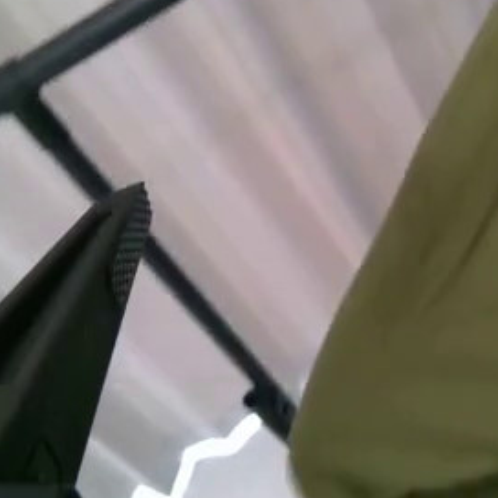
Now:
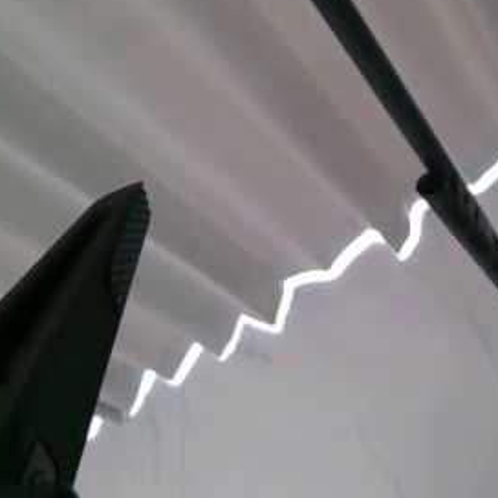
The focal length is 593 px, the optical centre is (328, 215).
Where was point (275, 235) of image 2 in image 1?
[177, 407]
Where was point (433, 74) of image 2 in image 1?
[323, 268]
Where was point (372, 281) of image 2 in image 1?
[268, 455]
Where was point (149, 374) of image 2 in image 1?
out of view
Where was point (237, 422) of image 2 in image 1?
out of view
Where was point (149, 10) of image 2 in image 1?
[72, 209]
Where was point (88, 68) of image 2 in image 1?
[12, 253]
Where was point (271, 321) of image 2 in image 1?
[168, 495]
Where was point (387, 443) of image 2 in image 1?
out of view
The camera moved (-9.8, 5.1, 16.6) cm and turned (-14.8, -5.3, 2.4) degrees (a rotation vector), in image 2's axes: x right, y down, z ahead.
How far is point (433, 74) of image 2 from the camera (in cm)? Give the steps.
Same point in image 1: (323, 268)
Lens distortion: small
With the camera's turn undone = (323, 268) rotated by (14.8, 5.3, -2.4) degrees = (378, 113)
Shift in x = 378 - 433 = -55 px
Pixels from centre = 378 - 328 = 50 px
Depth = (focal length * move right - pixels from centre * move ahead) / shift = (593 * (-9.8) - 50 * 16.6) / (-55) = (-5811.4 - 830) / (-55) = -6641.4 / (-55) = 120.8 cm
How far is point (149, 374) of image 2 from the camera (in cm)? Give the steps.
Same point in image 1: out of view, so can't triangulate
Estimated depth: about 162.5 cm
